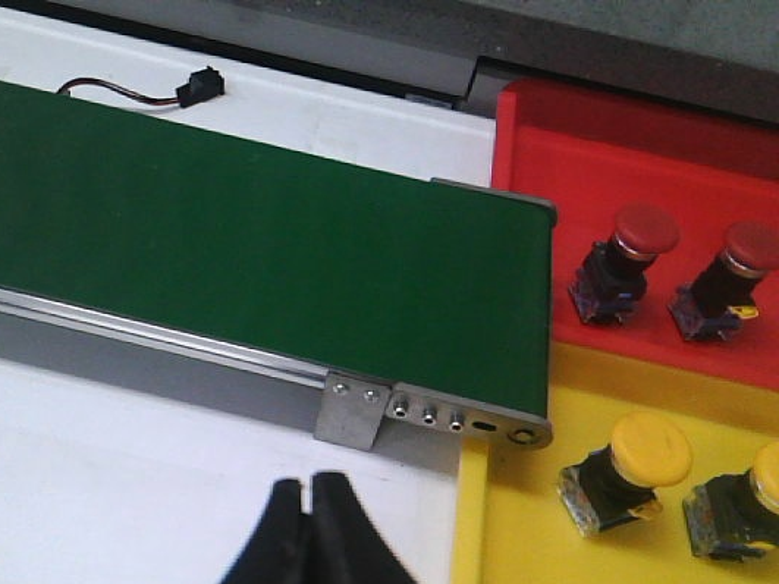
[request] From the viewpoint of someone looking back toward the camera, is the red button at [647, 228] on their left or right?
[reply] left
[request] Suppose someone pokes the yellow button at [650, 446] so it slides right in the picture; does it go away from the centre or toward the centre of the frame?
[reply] away from the centre
